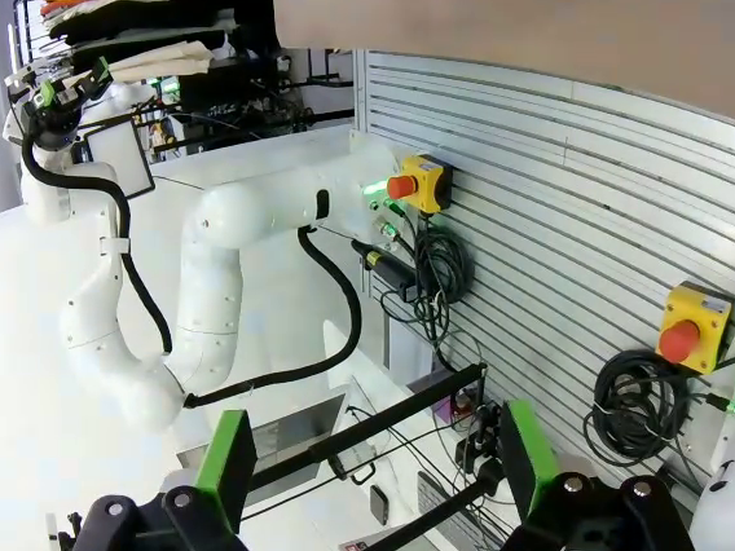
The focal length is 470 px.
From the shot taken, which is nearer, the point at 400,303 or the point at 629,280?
the point at 629,280

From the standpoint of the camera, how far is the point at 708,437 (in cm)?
45.4

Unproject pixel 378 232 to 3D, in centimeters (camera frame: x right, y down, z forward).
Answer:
(2.1, -8.3, 90.1)

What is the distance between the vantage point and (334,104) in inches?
103.66

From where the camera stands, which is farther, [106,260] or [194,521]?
[106,260]

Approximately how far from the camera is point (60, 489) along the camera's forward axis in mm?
1349

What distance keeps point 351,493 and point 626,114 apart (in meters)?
1.45

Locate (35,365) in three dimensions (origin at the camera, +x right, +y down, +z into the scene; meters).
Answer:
(-0.981, 0.262, 1.126)

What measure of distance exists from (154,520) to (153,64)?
189.3 cm

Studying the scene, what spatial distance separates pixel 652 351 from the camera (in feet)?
1.73

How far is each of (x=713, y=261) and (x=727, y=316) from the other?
6.5cm

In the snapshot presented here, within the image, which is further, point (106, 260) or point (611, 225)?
point (106, 260)

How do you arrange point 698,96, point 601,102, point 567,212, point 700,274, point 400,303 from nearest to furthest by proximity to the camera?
point 698,96
point 700,274
point 601,102
point 567,212
point 400,303

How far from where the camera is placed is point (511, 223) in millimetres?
686

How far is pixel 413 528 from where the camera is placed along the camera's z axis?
684 millimetres

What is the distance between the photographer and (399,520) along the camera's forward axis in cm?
118.1

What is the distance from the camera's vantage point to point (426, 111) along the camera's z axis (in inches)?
30.40

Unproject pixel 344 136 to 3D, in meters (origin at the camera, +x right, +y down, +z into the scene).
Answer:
(-0.062, -0.381, 1.251)

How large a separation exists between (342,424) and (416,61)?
841 millimetres

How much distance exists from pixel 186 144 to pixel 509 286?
101.35 inches

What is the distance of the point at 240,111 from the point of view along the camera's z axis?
2.91m

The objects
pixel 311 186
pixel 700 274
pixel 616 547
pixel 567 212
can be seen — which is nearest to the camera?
pixel 616 547

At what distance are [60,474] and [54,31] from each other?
1.65 m
